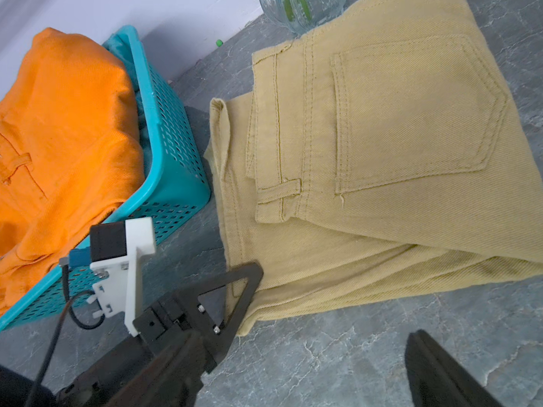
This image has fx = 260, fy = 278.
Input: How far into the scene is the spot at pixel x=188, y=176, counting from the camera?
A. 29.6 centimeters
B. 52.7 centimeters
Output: A. 29.6 centimeters
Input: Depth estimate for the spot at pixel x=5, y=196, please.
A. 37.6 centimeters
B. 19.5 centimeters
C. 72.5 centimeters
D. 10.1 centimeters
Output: A. 37.6 centimeters
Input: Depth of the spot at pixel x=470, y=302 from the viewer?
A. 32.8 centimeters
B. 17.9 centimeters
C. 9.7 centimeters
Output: B. 17.9 centimeters
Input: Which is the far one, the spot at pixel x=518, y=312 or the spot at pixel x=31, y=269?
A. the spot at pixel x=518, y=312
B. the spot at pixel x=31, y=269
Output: B. the spot at pixel x=31, y=269
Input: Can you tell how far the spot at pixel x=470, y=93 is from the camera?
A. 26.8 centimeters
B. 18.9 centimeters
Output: B. 18.9 centimeters
